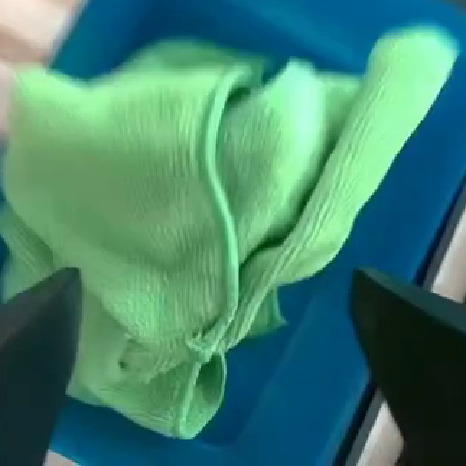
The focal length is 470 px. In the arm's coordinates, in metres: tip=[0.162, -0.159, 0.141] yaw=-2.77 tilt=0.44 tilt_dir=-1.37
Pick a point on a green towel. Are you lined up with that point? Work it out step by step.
Green towel: at (183, 221)
Going straight down, the gripper lands at: (194, 272)
Offset right in the picture ~ -0.004 m
Offset up in the picture ~ 0.017 m
Picture right, in the arm's axes = (cos(yaw), sin(yaw)) = (cos(-2.77), sin(-2.77)) = (-0.932, -0.363)
Picture up, in the arm's axes = (-sin(yaw), cos(yaw)) = (0.363, -0.932)
Move = offset right * picture right + offset up * picture up = -0.004 * (-0.932, -0.363) + 0.017 * (0.363, -0.932) = (0.010, -0.014) m
Target = tip + move = (0.162, -0.159) + (0.010, -0.014) = (0.172, -0.173) m
Length of the move = sqrt(0.010**2 + (-0.014)**2) = 0.017 m
Lined up (within 0.02 m)? 0.017 < 0.02, so yes
